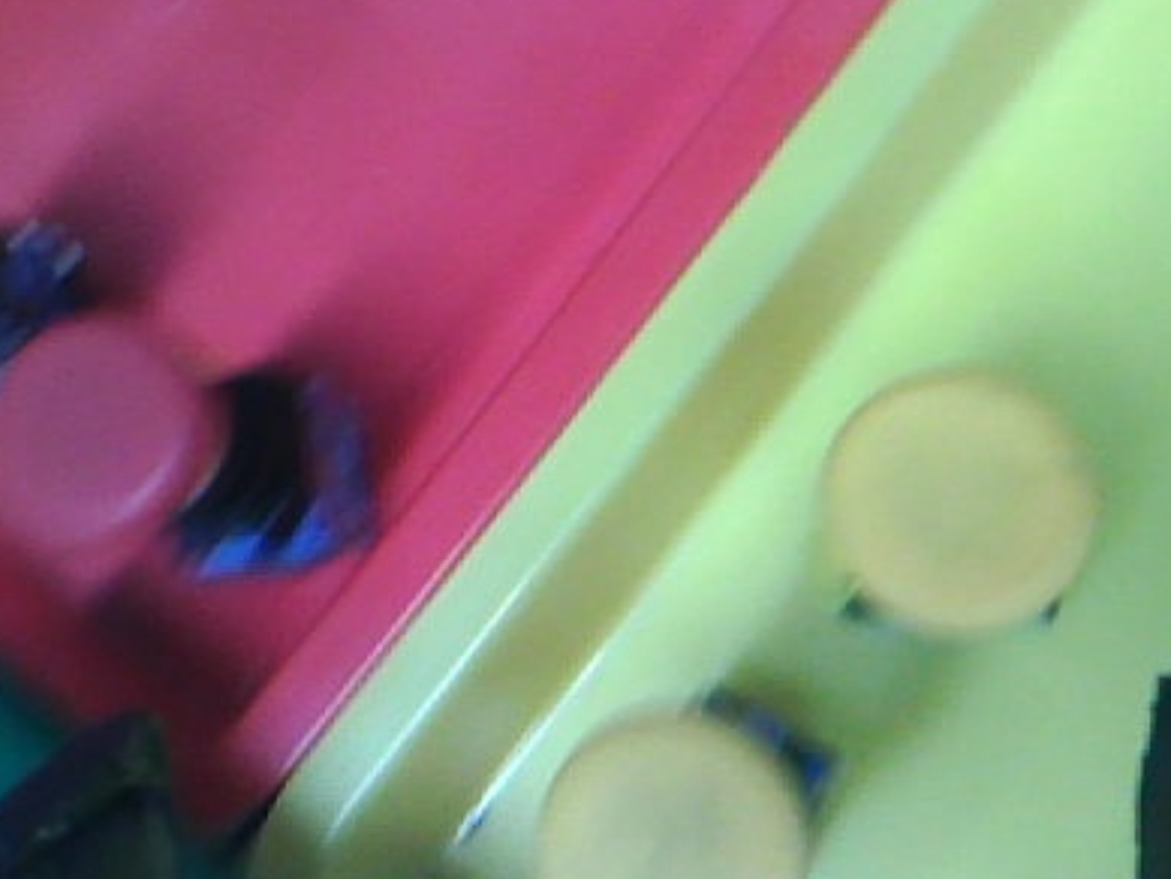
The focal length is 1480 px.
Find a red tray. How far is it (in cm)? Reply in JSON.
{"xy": [395, 34], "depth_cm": 32.3}
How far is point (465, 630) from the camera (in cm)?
26.3
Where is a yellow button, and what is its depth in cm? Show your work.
Position in the image: (958, 492)
Opposite edges: (830, 545), (1085, 460)
Span in pixels = sqrt((1085 - 830)**2 + (545 - 460)**2) = 269 px
Real span ~ 3.7 cm
Distance from the camera = focal length * real span / span in pixels = 1480 * 3.7 / 269 = 20.4 cm
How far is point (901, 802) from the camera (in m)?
0.274
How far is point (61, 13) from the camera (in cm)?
33.9
